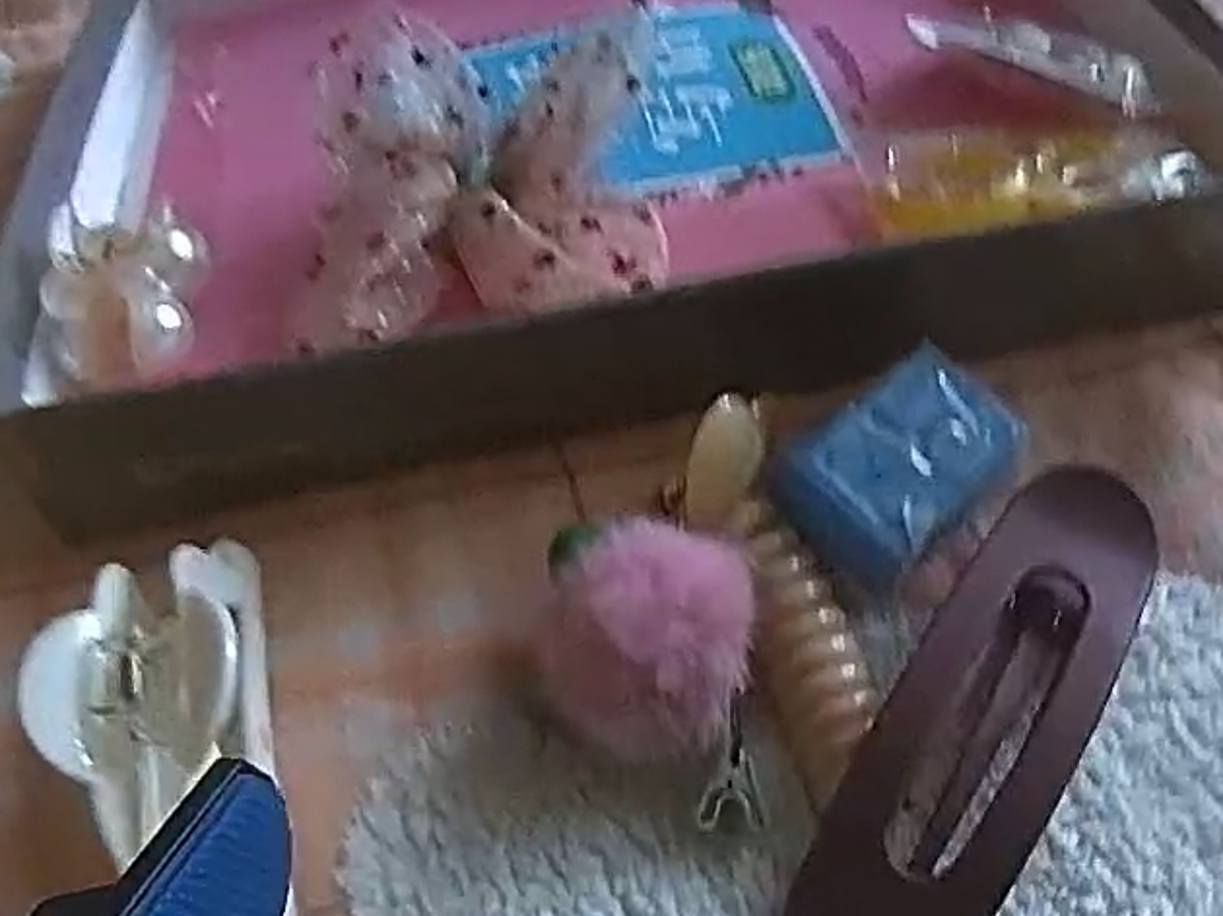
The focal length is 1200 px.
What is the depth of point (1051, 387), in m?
0.259
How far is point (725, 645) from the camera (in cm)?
19.0
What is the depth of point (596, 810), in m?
0.195
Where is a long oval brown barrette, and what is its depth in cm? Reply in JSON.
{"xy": [901, 880], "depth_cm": 17.9}
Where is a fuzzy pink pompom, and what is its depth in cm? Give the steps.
Position in the image: (653, 608)
Edge pixels: (617, 755), (674, 525)
Span in pixels = sqrt((674 - 617)**2 + (755 - 525)**2) = 237 px
Physical span ~ 3.9 cm
Depth = focal length * physical span / span in pixels = 1200 * 3.9 / 237 = 19.7 cm
